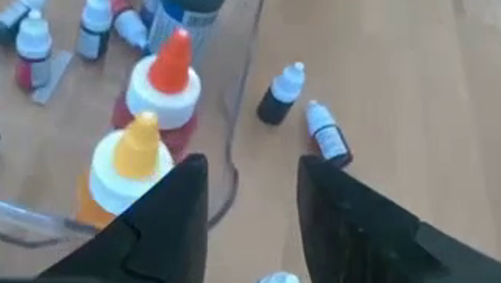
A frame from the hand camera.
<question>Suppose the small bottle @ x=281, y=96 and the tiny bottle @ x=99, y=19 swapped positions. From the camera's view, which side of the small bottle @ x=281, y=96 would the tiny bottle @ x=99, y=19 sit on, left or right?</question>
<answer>Right</answer>
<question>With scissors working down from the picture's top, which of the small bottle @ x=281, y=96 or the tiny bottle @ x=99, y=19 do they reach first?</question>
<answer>The tiny bottle</answer>
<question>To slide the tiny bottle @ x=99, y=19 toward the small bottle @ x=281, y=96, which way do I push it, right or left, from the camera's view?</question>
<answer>Right</answer>
